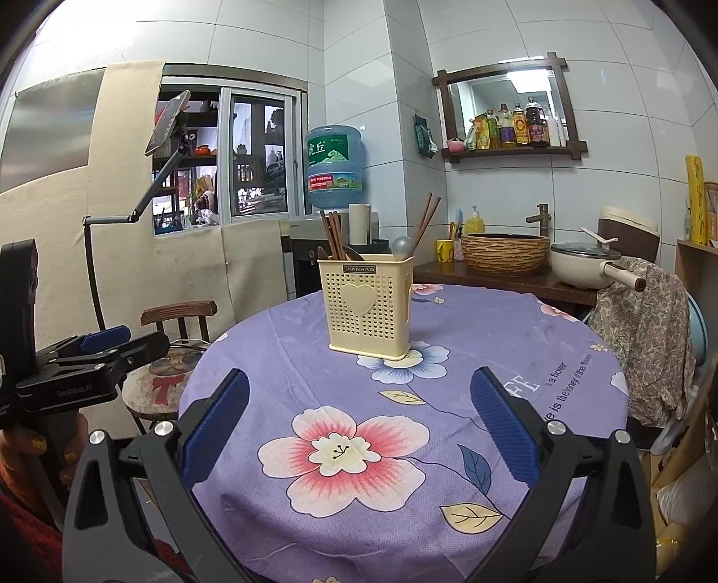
What's the as-the-crow-flies distance from the spot at 507,476 to the spot at 458,275, in mm?
880 mm

Along the viewing direction, how far away is the spot at 452,428, in mm?
249 mm

What is the distance between the camera and the spot at 323,515, in mm?
161 mm

Would you say the spot at 407,99 lies more than 600 mm from where the camera is? Answer yes or no.
Yes

Quick one: depth of the spot at 507,476, in mm?
174 mm

How far are the spot at 407,99 and the spot at 268,110 from each other, in mm?
720 mm

Length of the straight line joining the spot at 452,428 and the spot at 308,144, in mm?
1227 mm

From the camera, how far is the spot at 458,275, in mm?
991 mm

